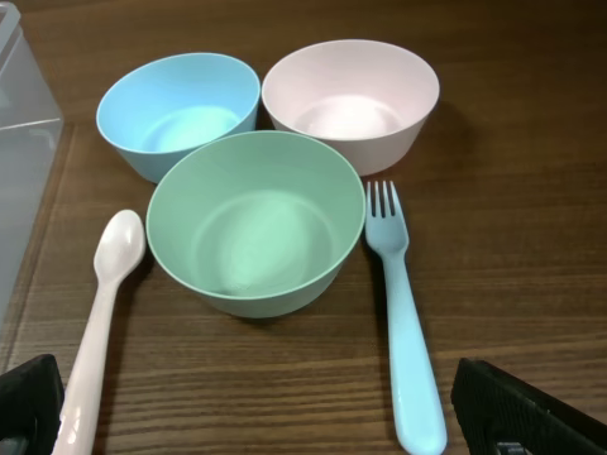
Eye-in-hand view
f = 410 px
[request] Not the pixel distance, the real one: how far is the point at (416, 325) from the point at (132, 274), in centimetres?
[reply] 17.1 centimetres
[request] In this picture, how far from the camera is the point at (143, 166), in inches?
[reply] 10.8 inches
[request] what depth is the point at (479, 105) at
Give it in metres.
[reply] 0.342 metres
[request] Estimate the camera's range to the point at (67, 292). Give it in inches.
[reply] 9.6 inches
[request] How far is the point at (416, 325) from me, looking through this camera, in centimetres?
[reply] 21.8 centimetres
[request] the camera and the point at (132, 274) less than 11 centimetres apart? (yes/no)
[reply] No
